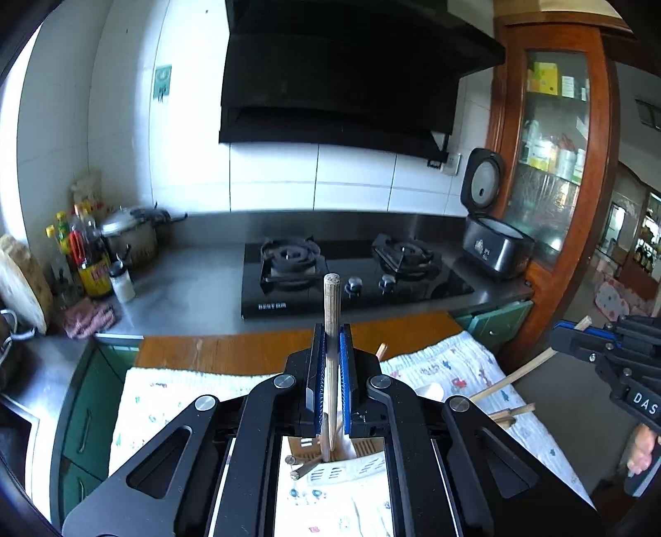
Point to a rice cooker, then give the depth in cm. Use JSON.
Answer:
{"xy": [496, 244], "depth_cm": 83.0}

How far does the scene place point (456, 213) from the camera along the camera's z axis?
1189mm

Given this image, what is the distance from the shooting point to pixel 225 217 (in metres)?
0.886

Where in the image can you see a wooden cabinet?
(554, 165)

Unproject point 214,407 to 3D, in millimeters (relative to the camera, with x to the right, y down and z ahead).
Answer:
(-37, 44, 64)

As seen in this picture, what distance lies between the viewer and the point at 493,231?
83.0 centimetres

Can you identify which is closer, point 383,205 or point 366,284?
point 366,284

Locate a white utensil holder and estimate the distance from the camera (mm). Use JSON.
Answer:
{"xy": [343, 469], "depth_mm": 216}

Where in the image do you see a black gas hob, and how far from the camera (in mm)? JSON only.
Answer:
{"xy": [351, 269], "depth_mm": 843}

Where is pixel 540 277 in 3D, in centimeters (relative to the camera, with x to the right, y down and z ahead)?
(89.3, 4.7, 82.9)

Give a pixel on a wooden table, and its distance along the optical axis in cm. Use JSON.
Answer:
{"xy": [231, 349], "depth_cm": 47.8}

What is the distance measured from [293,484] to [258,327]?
1.220 ft

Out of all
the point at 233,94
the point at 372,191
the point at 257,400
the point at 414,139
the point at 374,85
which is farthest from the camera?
the point at 372,191

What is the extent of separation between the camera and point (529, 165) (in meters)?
0.860

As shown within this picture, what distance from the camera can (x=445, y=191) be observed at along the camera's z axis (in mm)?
1109

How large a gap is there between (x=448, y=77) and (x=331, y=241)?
0.851 metres

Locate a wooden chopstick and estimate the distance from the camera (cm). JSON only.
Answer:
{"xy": [331, 314], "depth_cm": 11.5}

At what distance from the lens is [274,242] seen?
839mm

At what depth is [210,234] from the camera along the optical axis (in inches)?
35.15

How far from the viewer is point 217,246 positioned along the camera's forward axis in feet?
2.909

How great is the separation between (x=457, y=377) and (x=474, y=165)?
2.751ft

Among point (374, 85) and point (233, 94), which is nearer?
point (233, 94)

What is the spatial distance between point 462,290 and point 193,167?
1.054 metres
